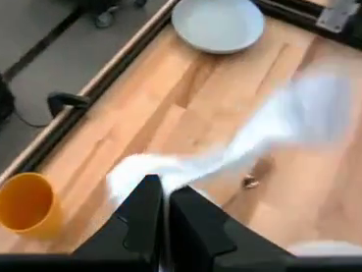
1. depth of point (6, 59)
About 1660 millimeters from the camera.
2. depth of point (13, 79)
About 1588 millimeters from the camera.
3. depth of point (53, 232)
About 440 millimeters from the camera.
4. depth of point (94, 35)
About 1791 millimeters from the camera.
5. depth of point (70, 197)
About 496 millimeters from the camera.
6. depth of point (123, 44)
About 1761 millimeters from the camera.
